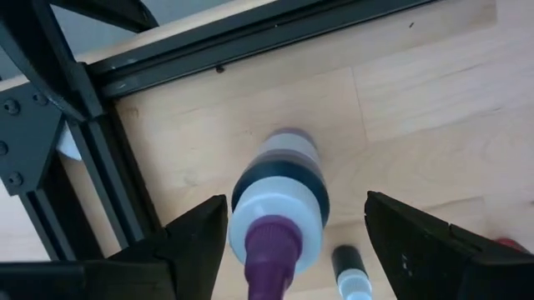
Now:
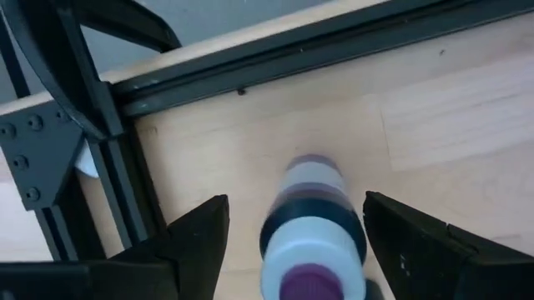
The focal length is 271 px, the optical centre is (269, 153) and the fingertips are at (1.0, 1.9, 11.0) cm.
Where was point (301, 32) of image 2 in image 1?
[275, 7]
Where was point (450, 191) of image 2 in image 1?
[422, 159]
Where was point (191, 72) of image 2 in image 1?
[167, 50]
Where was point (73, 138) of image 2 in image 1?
[52, 121]
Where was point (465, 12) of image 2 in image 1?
out of view
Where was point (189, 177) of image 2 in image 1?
[173, 157]
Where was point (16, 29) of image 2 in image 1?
out of view
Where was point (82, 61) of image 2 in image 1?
[54, 40]
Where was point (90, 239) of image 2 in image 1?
[78, 221]
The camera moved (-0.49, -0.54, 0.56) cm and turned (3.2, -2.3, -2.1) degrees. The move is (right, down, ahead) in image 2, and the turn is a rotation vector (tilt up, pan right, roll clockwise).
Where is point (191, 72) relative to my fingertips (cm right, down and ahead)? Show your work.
Same point in image 1: (167, 50)
Lens distortion: small
Without the rotation = (167, 50) rotated by (-3.2, 2.3, 2.1) degrees = (185, 65)
Disparity in y = 65 - 72 = -7 px, too small to triangulate
Depth by eye ~ 14.1 cm
Right of the camera = (x - centre x) * depth / focal length = (191 - 269) * 14.1 / 271 = -4.1 cm
Down from the camera = (y - centre y) * depth / focal length = (72 - 153) * 14.1 / 271 = -4.2 cm
From the fingertips = (right, down, depth) - fingertips = (-4.1, -4.2, 14.1) - (1.0, 1.9, 11.0) = (-5.1, -6.1, 3.1) cm
Would the fingertips close on that exact spot? no
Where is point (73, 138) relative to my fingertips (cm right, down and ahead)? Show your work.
Same point in image 1: (52, 121)
Lens distortion: small
Without the rotation = (52, 121) rotated by (-3.2, 2.3, 2.1) degrees = (71, 130)
Disparity in y = 130 - 138 = -8 px, too small to triangulate
Depth by eye ~ 15.3 cm
Right of the camera = (x - centre x) * depth / focal length = (73 - 269) * 15.3 / 271 = -11.1 cm
Down from the camera = (y - centre y) * depth / focal length = (138 - 153) * 15.3 / 271 = -0.8 cm
From the fingertips = (right, down, depth) - fingertips = (-11.1, -0.8, 15.3) - (1.0, 1.9, 11.0) = (-12.1, -2.7, 4.3) cm
Would the fingertips close on that exact spot? no
